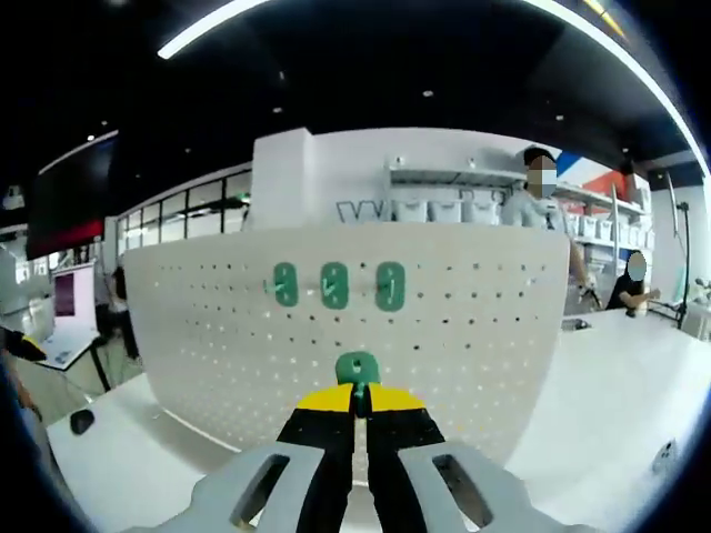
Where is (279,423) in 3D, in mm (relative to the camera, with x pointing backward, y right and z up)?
(-262, -109, -203)

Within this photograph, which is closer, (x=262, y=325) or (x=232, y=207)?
(x=262, y=325)

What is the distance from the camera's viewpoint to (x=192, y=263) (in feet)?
0.83

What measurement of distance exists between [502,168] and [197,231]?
16.643ft

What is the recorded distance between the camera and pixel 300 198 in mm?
2544

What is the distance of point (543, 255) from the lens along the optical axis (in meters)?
0.18

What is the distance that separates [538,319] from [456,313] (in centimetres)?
9.8

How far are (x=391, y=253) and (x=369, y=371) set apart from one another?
0.373 ft

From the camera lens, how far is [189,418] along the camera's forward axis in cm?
31.5

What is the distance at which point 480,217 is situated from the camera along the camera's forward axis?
1888 mm

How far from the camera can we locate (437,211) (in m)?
1.97

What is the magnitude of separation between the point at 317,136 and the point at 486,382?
3.20m

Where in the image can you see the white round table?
(622, 378)

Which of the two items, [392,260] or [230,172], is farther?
[230,172]

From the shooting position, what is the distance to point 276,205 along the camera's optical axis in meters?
2.59

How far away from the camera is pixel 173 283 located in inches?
10.51

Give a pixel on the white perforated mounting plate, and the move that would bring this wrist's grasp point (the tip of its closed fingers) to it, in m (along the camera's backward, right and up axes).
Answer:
(466, 333), offset (-0.079, 0.092, -0.002)

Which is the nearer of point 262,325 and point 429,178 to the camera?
point 262,325

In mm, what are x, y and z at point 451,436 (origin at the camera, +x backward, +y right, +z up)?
(-223, 113, -199)
